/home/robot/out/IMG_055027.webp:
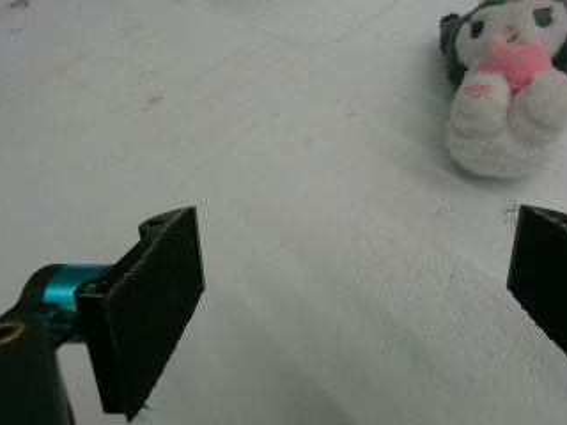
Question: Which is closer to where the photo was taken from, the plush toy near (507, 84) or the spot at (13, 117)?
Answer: The plush toy near (507, 84)

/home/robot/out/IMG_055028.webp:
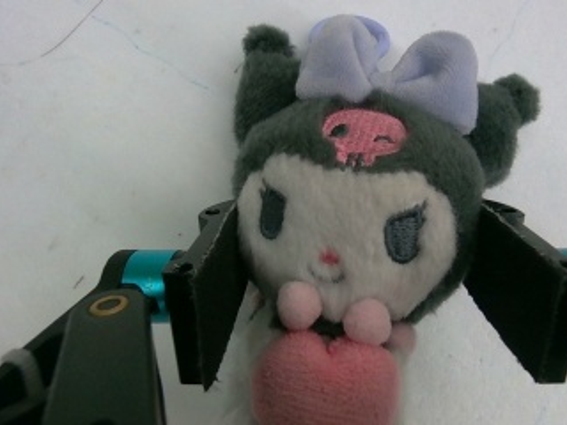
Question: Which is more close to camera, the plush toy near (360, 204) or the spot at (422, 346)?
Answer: The plush toy near (360, 204)

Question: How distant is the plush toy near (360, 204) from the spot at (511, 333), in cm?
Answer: Approximately 4.1 cm

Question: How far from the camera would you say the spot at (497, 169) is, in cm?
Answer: Approximately 9.8 cm

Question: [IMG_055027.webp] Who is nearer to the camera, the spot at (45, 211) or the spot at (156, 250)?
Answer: The spot at (156, 250)

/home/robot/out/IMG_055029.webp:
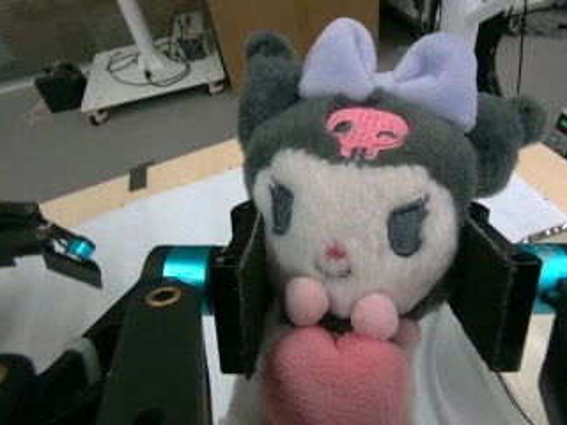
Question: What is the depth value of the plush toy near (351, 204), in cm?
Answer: Approximately 7.1 cm

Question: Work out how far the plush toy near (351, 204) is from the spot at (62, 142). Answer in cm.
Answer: Approximately 201.6 cm

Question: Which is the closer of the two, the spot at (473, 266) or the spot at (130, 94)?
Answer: The spot at (473, 266)

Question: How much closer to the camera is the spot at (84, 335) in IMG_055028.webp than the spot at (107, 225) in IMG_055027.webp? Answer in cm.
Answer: 13.9 cm

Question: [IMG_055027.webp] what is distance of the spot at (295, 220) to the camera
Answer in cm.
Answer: Approximately 18.1 cm

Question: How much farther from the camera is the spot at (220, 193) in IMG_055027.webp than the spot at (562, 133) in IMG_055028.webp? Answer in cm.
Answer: 6.4 cm

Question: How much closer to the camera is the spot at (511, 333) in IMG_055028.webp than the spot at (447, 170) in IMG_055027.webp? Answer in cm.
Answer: 11.1 cm

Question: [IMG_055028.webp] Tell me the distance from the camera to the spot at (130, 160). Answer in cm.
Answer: Approximately 13.3 cm

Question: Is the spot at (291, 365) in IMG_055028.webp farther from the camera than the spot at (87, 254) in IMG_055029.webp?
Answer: No

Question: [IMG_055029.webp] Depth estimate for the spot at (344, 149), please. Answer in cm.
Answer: Approximately 7.4 cm

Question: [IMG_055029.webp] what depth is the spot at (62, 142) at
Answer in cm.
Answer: Approximately 179.8 cm

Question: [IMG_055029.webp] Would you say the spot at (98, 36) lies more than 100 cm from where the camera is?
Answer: Yes

